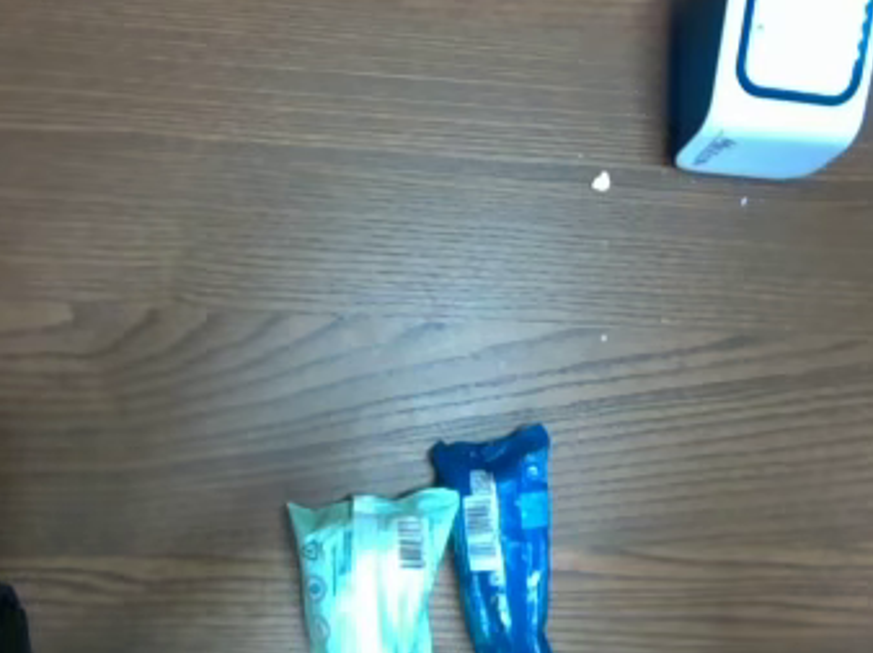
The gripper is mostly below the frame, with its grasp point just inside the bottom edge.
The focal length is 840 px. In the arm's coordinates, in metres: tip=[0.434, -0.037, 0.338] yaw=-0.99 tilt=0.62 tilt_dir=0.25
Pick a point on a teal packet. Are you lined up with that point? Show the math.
Teal packet: pixel (370, 540)
Where the gripper would land if lowered straight down: (303, 482)
Offset right in the image ~ 0.030 m
Offset up in the image ~ -0.026 m
Image right, in the arm's axes = (cos(yaw), sin(yaw)) = (cos(-0.99), sin(-0.99)) = (0.549, -0.836)
Image up, in the arm's axes = (-sin(yaw), cos(yaw)) = (0.836, 0.549)
Move = offset right * image right + offset up * image up = 0.030 * (0.549, -0.836) + (-0.026) * (0.836, 0.549) = (-0.005, -0.039) m
Goal = tip + move = (0.434, -0.037) + (-0.005, -0.039) = (0.429, -0.076) m
Length of the move = sqrt((-0.005)**2 + (-0.039)**2) = 0.039 m
Lined up (within 0.02 m)? 0.039 >= 0.02, so no
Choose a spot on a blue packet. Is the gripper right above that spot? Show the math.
Blue packet: pixel (492, 471)
Where the gripper would land if lowered straight down: (303, 482)
Offset right in the image ~ 0.092 m
Offset up in the image ~ 0.007 m
Image right, in the arm's axes = (cos(yaw), sin(yaw)) = (cos(-0.99), sin(-0.99)) = (0.549, -0.836)
Image up, in the arm's axes = (-sin(yaw), cos(yaw)) = (0.836, 0.549)
Move = offset right * image right + offset up * image up = 0.092 * (0.549, -0.836) + 0.007 * (0.836, 0.549) = (0.056, -0.073) m
Goal = tip + move = (0.434, -0.037) + (0.056, -0.073) = (0.490, -0.110) m
Length of the move = sqrt(0.056**2 + (-0.073)**2) = 0.092 m
Lined up (within 0.02 m)? 0.092 >= 0.02, so no
